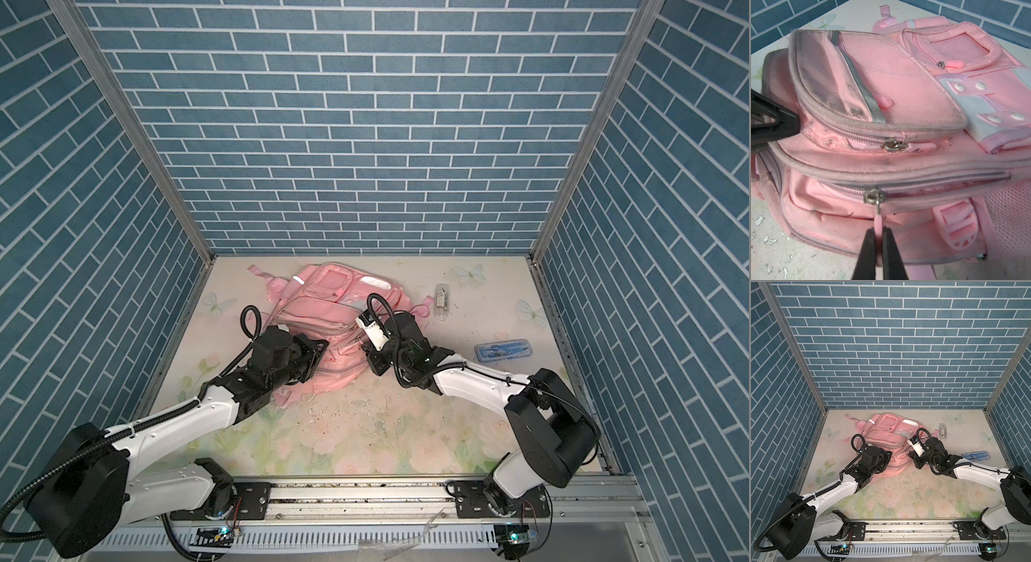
Judging by eye, the bag seen at x=891, y=97 is 6 inches from the camera.
The distance between the lens and point x=875, y=74 is 6 inches.
Weighing point x=768, y=14 against point x=954, y=75 for camera distance, the nearer is point x=954, y=75.
In this photo, of point x=989, y=62 and point x=969, y=157, the one closer to the camera is point x=969, y=157.
The distance from point x=954, y=75 to the bag seen at x=891, y=97 is 5 inches.
The distance between the lens and point x=829, y=148 is 4 inches.
Point x=810, y=129 lies at roughly 4 inches from the camera.
